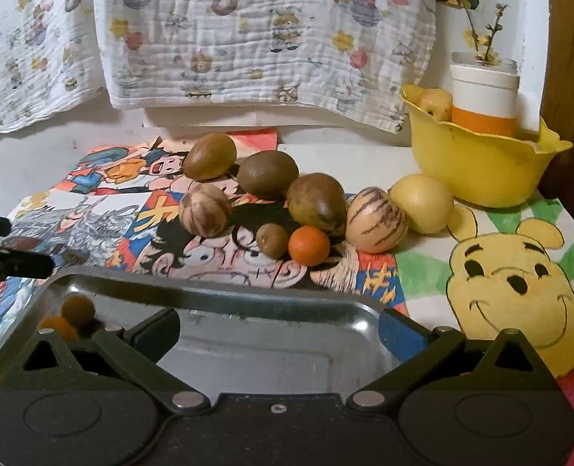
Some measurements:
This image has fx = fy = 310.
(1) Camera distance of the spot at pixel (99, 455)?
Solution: 3.4 cm.
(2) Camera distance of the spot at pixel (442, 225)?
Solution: 24.7 cm.
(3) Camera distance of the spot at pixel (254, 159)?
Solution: 31.9 cm.
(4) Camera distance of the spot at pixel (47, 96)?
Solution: 40.5 cm.
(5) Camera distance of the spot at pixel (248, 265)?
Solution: 25.0 cm.
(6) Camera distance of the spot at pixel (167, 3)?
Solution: 30.5 cm.
